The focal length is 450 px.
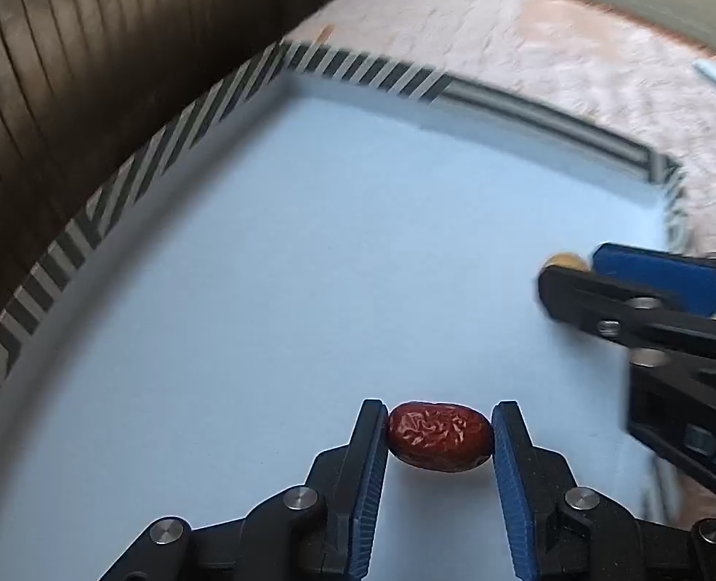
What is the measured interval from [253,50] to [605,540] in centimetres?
56.7

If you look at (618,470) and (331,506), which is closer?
(331,506)

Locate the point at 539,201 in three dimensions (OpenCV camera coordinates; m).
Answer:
(0.085, -0.043, 0.197)

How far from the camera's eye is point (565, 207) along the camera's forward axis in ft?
0.637

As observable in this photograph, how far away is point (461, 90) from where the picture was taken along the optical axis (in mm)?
202

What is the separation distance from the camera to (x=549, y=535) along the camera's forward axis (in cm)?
6.4

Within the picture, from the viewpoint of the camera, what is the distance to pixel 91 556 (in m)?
0.114

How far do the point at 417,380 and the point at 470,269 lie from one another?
5.3 cm

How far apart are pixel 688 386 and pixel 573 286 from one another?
0.063 m

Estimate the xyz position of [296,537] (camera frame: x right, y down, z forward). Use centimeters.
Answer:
(-1.2, 4.2, 6.9)

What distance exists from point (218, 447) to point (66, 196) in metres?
0.267

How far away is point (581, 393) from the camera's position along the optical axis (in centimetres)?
14.2

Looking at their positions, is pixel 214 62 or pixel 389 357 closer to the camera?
pixel 389 357

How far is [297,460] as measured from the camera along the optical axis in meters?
0.135

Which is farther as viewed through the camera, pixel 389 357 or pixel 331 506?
pixel 389 357

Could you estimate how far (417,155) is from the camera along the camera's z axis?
0.705ft

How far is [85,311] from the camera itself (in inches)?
6.50

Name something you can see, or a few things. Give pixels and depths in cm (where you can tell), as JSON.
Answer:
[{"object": "shallow box", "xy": [270, 242], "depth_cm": 18.5}, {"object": "wrinkled red date", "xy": [440, 436], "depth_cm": 10.9}, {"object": "tan fruit", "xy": [564, 261]}]
